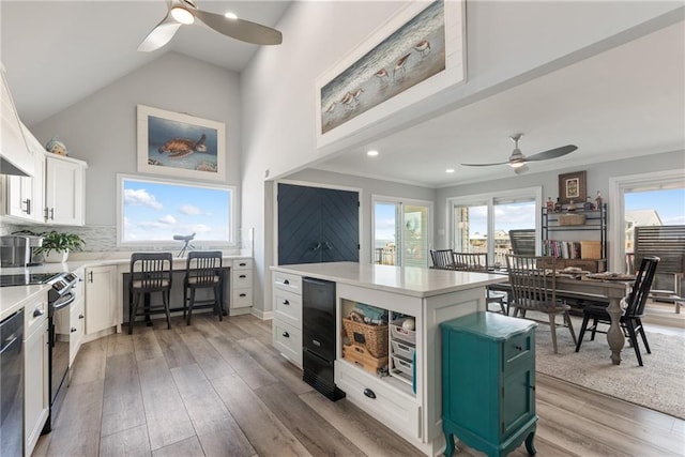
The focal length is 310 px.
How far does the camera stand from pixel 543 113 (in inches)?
125

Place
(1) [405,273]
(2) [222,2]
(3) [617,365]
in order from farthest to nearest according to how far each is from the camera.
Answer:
1. (2) [222,2]
2. (3) [617,365]
3. (1) [405,273]

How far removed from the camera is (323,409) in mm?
2111

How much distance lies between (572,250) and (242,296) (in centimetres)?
526

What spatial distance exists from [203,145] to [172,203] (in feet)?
3.53

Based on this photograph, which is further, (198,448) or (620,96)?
(620,96)

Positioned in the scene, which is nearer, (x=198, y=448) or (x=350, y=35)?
(x=198, y=448)

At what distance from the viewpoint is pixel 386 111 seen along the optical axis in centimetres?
242

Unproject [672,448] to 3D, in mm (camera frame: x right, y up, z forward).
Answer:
(1820, -1215, 1706)

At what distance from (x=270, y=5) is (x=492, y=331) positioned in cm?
459

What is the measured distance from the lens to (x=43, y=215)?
3.24 m

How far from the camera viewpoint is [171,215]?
15.9 ft

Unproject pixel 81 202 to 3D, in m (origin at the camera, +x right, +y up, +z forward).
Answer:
(-3.28, 0.32, 3.90)

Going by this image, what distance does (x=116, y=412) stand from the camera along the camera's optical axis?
209 centimetres

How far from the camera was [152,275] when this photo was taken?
12.8ft

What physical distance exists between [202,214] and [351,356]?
12.9 feet

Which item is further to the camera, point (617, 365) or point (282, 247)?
point (282, 247)

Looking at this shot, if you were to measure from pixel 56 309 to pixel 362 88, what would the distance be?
2.77m

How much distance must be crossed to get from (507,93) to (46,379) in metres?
3.90

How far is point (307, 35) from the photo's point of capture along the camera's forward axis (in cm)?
358

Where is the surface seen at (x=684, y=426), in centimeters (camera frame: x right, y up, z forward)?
(212, -123, 192)

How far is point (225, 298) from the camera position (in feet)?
16.0

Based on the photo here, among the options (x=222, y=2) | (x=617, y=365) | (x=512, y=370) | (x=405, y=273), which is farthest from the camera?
(x=222, y=2)
